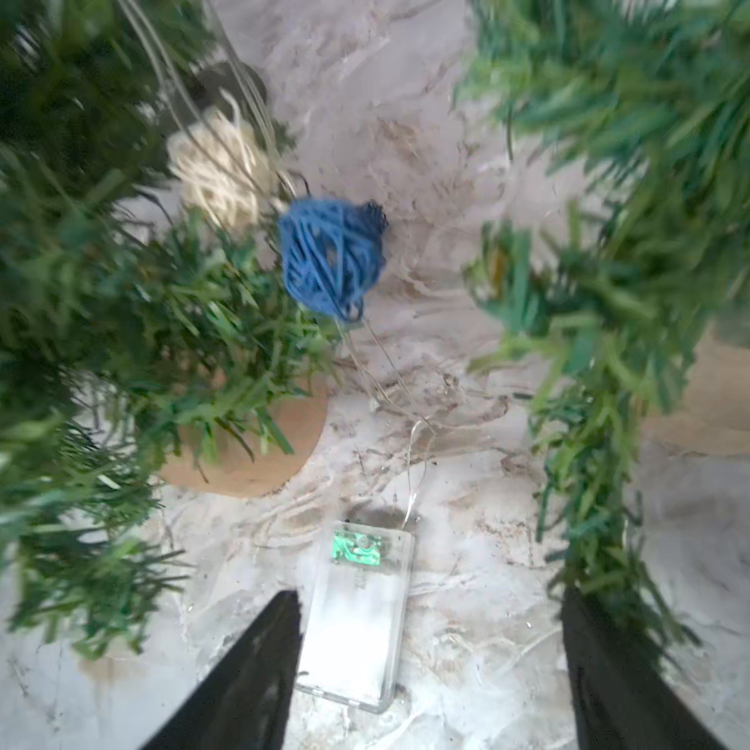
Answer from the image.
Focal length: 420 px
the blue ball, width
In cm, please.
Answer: roughly 2.9 centimetres
